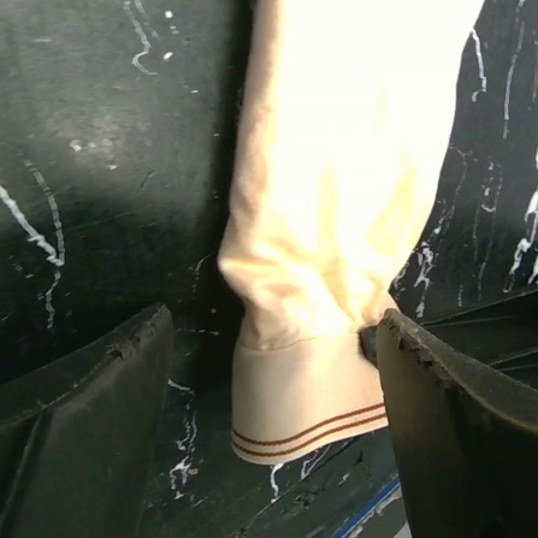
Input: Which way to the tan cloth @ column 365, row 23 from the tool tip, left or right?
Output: right
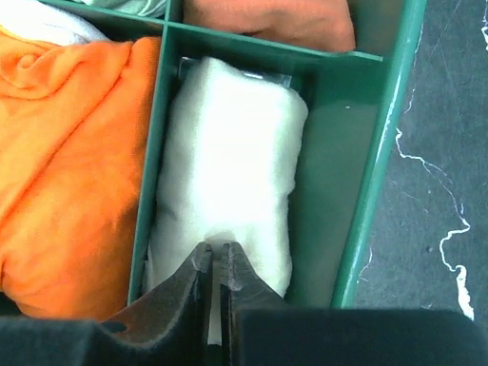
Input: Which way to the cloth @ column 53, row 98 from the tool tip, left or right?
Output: left
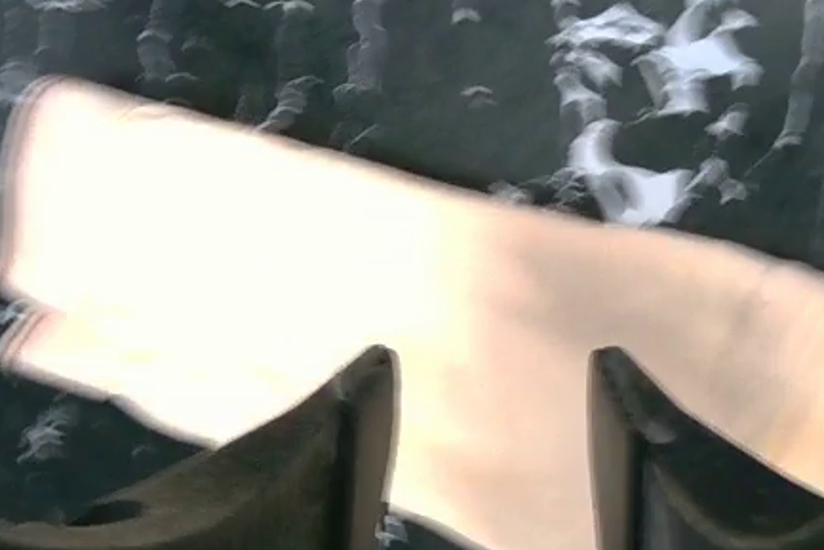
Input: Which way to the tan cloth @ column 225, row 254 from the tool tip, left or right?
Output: left
